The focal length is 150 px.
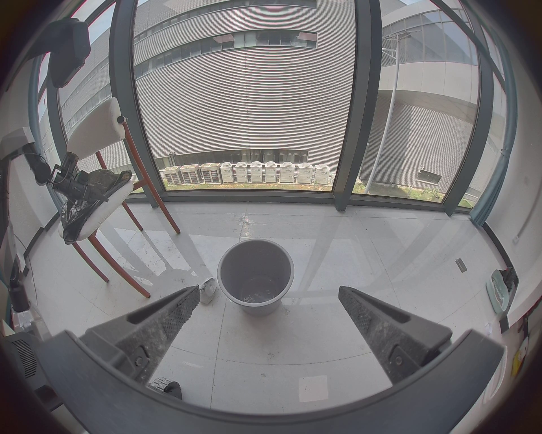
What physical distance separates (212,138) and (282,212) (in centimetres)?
32.2

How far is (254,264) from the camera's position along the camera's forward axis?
25.7 centimetres

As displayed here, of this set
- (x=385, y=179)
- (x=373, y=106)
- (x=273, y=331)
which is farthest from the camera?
(x=385, y=179)

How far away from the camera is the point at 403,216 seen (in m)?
0.443

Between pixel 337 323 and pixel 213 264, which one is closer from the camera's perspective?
pixel 337 323

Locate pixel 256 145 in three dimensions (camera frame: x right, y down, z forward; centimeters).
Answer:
(-4.4, -21.9, 42.1)

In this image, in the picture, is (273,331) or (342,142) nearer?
(273,331)

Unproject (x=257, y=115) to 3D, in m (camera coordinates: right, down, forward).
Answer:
(-0.036, -0.287, 0.361)

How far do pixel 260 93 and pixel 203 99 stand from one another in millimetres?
166

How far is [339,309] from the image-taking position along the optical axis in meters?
0.238

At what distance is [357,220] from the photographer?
43.1 cm

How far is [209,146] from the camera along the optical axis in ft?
1.389

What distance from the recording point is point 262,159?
450 mm

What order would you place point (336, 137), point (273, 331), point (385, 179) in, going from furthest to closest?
point (385, 179) → point (336, 137) → point (273, 331)

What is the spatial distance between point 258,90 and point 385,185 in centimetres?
54.7

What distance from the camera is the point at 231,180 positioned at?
1.651 ft

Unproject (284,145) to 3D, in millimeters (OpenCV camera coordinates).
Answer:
(41, -217, 416)

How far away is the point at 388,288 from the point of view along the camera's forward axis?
10.07 inches

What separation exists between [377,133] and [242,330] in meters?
0.619

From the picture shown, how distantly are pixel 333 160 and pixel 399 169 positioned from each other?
28.0 centimetres

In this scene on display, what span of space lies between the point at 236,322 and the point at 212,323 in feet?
0.149

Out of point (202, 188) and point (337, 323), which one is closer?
point (337, 323)

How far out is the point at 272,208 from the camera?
471 millimetres
